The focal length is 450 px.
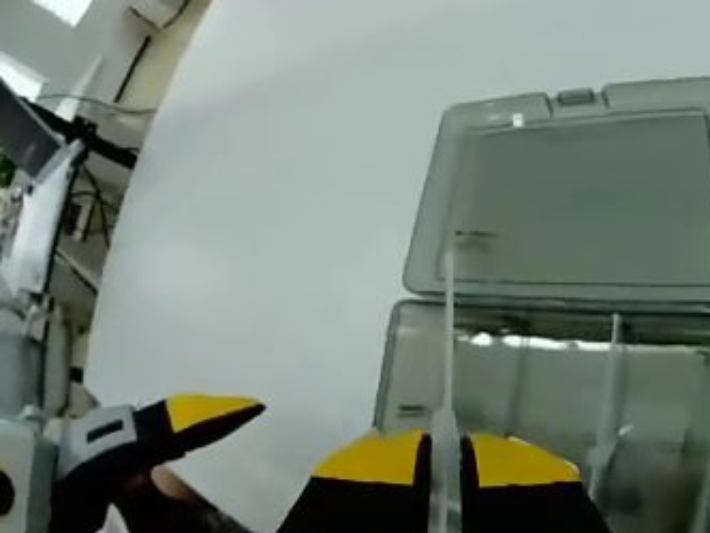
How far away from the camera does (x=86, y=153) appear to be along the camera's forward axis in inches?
28.19

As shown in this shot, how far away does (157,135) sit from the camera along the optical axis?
0.687 m

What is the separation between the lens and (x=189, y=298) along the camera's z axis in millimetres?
457

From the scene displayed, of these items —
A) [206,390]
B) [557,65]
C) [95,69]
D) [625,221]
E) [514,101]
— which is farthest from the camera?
[95,69]

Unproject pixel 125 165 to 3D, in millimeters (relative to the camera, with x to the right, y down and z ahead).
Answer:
(-532, -211, 917)

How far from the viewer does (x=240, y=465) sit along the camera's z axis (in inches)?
13.53

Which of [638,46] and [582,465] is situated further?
[638,46]

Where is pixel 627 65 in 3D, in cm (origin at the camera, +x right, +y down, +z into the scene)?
(16.2, -12.3, 21.9)

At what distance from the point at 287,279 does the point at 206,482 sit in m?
0.208

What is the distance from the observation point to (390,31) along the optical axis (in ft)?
1.220

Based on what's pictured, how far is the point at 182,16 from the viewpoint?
12.578ft

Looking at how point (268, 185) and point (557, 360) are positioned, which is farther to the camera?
point (268, 185)

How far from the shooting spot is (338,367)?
30.1cm

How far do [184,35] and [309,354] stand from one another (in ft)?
13.305

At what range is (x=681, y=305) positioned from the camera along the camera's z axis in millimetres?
143

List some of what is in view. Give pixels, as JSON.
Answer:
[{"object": "open clear plastic box", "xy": [561, 405]}, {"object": "long clear divider", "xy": [450, 332]}]

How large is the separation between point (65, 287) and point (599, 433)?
289.2cm

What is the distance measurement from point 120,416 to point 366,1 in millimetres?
430
